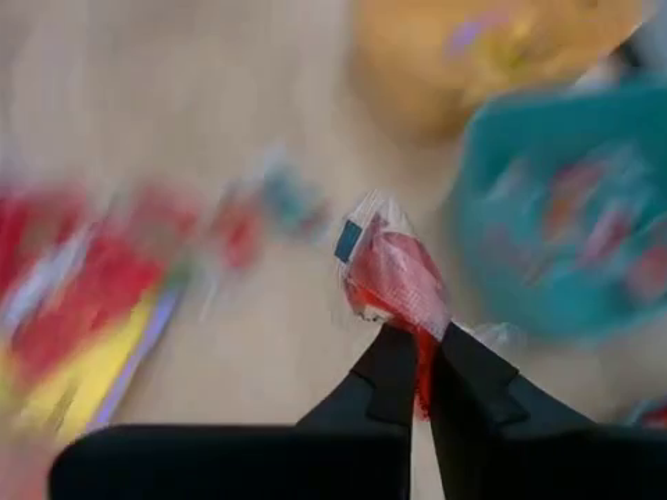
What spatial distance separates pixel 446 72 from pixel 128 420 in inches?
12.98

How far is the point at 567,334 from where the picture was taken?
244 mm

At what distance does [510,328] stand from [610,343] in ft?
0.263

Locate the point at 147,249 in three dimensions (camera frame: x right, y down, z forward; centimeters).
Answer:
(-10.9, 0.0, 27.6)

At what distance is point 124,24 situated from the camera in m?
0.350

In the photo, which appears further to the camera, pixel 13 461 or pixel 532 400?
pixel 13 461

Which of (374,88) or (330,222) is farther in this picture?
(374,88)

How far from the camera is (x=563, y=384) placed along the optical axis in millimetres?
272

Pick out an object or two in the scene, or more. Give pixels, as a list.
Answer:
- small clear-wrapped red candy [392,271]

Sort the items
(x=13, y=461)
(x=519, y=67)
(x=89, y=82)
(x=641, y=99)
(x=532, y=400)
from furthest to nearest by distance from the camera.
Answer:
(x=519, y=67) > (x=89, y=82) > (x=641, y=99) > (x=13, y=461) > (x=532, y=400)

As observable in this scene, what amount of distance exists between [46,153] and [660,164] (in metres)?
0.430

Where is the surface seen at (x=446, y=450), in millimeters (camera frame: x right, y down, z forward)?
(21, 37, 80)

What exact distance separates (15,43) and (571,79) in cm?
40.4

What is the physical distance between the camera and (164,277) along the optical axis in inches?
10.65

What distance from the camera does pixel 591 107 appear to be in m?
0.284

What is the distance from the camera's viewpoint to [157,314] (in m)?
0.260

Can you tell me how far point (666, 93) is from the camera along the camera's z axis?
11.38 inches

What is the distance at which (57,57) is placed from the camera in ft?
1.084
